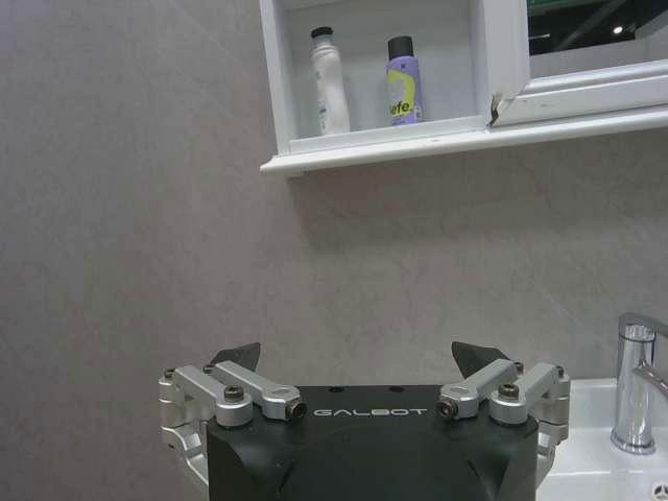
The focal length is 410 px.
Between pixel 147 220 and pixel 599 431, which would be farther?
pixel 147 220

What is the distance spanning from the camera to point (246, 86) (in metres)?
0.650

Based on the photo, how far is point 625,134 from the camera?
1.901 feet

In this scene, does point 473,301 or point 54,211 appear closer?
point 473,301

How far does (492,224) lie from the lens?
0.624m

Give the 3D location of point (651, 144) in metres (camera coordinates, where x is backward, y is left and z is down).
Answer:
(-0.577, -0.449, -0.158)

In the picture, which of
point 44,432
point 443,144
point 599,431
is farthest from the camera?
point 44,432

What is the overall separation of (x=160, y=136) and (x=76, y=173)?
0.572 feet

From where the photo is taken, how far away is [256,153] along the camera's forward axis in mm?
663

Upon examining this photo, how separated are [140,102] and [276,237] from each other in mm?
320

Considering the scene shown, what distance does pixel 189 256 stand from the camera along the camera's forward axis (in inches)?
27.79

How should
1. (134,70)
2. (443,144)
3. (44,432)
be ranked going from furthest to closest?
1. (44,432)
2. (134,70)
3. (443,144)

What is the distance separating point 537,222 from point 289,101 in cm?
40.5

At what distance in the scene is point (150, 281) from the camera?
0.724 meters

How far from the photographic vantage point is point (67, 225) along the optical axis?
73.3 centimetres

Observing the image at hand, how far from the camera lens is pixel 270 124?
65.4 cm

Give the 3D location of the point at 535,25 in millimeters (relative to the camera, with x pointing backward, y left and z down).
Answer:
(-546, -269, -310)

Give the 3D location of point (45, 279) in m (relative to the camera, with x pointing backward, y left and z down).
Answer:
(-0.755, 0.539, 0.043)

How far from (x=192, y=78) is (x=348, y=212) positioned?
1.093 feet

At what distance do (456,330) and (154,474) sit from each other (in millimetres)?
633

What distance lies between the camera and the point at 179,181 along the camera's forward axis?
27.14 inches

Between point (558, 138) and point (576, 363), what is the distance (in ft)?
1.184
